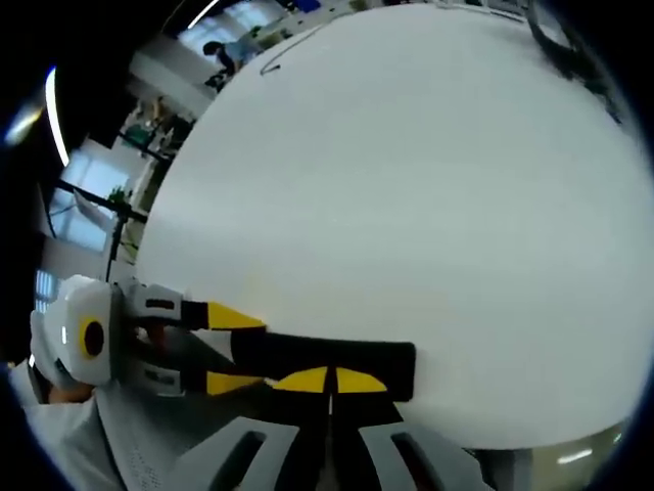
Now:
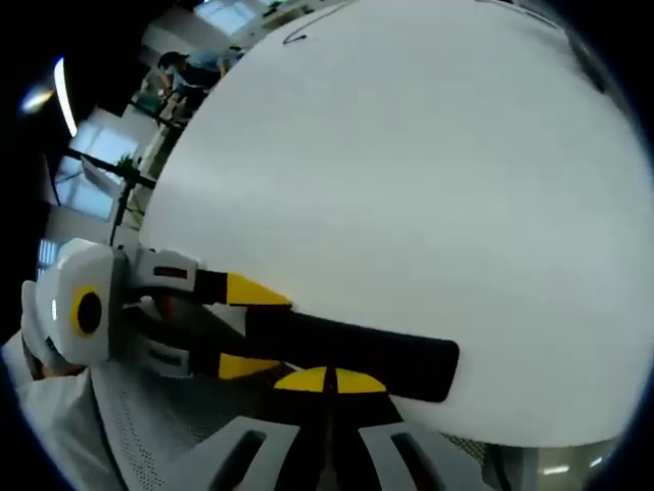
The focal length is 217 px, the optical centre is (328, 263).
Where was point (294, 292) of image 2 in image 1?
[270, 313]
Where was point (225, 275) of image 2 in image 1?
[205, 304]
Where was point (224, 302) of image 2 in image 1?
[207, 327]
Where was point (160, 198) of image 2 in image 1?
[152, 234]
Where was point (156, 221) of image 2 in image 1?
[149, 256]
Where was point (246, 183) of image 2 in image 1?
[226, 216]
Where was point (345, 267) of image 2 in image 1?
[312, 288]
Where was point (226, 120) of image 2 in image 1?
[208, 154]
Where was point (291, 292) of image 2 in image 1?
[268, 314]
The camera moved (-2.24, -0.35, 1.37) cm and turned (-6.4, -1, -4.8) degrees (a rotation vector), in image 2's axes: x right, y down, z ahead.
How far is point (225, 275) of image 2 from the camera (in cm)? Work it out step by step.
In image 1: (205, 304)
Lens distortion: too large to triangulate
Depth by eye ≈ 13.4 cm
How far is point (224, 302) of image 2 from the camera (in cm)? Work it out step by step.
In image 1: (207, 327)
Lens distortion: too large to triangulate
Depth by eye ≈ 13.3 cm
